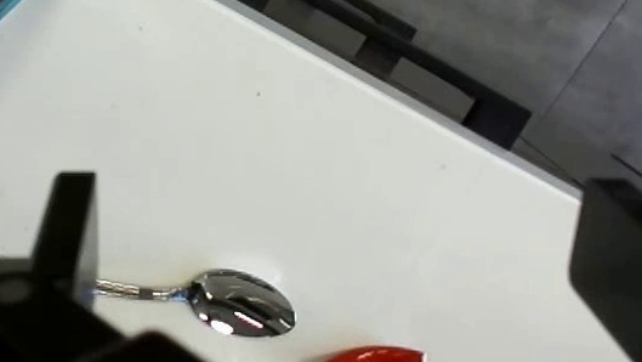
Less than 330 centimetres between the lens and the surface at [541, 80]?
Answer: Yes.
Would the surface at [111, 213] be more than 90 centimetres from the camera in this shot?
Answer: No.
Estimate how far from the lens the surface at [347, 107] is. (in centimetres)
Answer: 42.7
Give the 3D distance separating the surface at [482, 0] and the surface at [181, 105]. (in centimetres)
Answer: 101.5
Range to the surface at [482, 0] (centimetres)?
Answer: 135.3
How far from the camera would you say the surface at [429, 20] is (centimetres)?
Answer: 135.1
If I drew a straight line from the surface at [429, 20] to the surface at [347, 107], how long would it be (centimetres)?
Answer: 95.7
